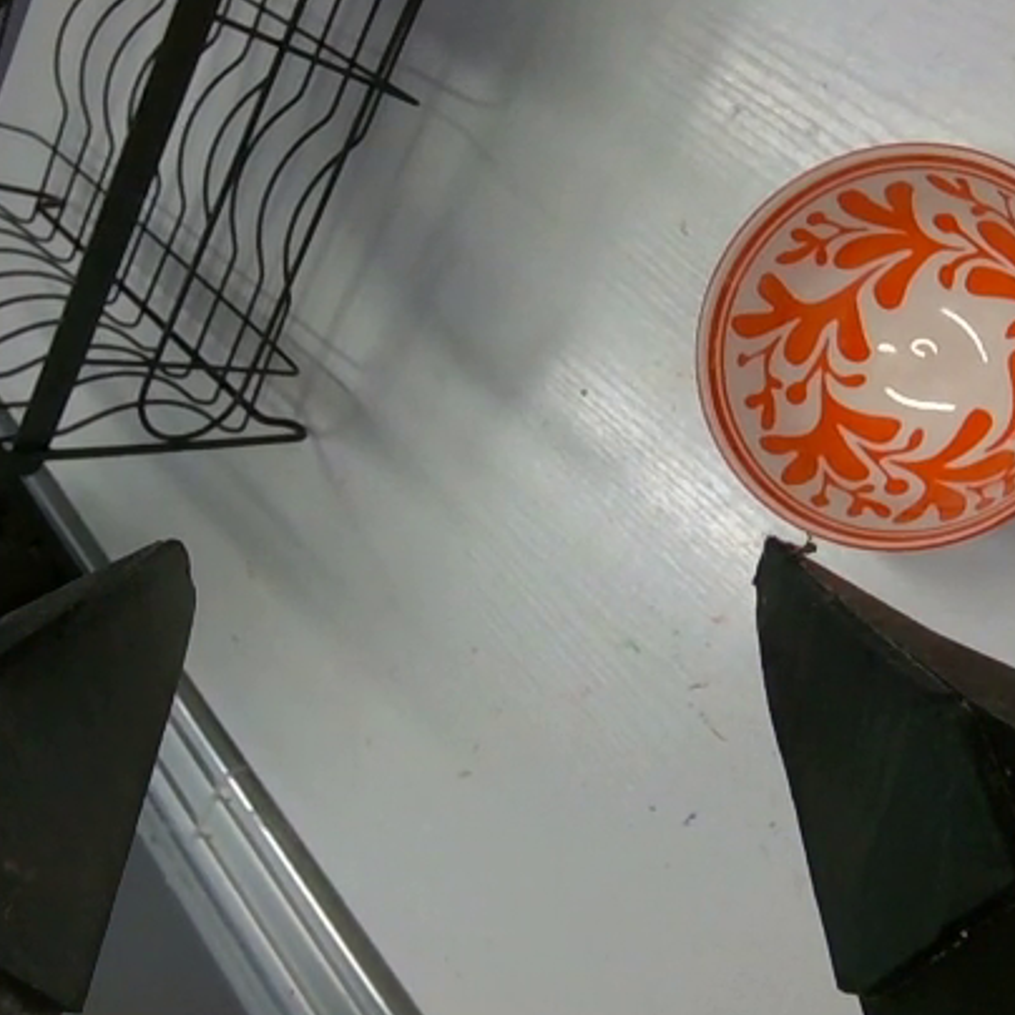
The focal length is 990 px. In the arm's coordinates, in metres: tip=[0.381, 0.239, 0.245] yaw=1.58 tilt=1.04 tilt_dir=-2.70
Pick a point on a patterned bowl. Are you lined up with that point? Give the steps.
Patterned bowl: pixel (905, 335)
Going straight down, the gripper lands at: (840, 517)
Gap right in the image ≈ 0.010 m
Gap up in the image ≈ 0.058 m
Image right, in the arm's axes = (cos(yaw), sin(yaw)) = (cos(1.58), sin(1.58)) = (-0.009, 1.000)
Image up, in the arm's axes = (-sin(yaw), cos(yaw)) = (-1.000, -0.009)
Move = gap right · image right + gap up · image up = 0.010 · (-0.009, 1.000) + 0.058 · (-1.000, -0.009) = (-0.058, 0.009) m
New position = tip + move = (0.381, 0.239) + (-0.058, 0.009) = (0.323, 0.248) m
Length of the move = √((-0.058)² + 0.009²) = 0.059 m
Lined up (within 0.02 m)? 0.059 ≥ 0.02, so no
